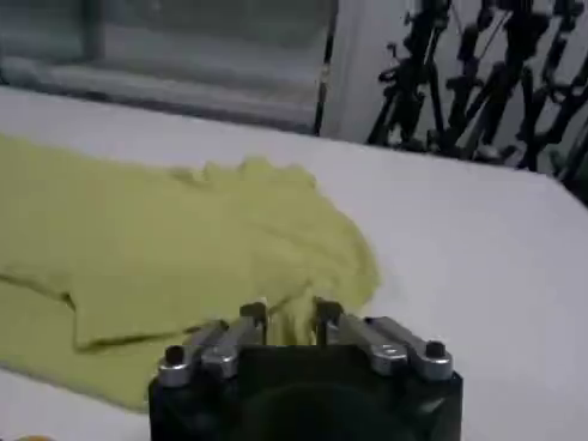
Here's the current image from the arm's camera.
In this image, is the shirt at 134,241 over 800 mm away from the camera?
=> No.
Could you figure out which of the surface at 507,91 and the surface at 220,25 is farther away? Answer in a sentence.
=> It's the surface at 220,25.
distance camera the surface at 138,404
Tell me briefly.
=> Somewhere near 221 mm.
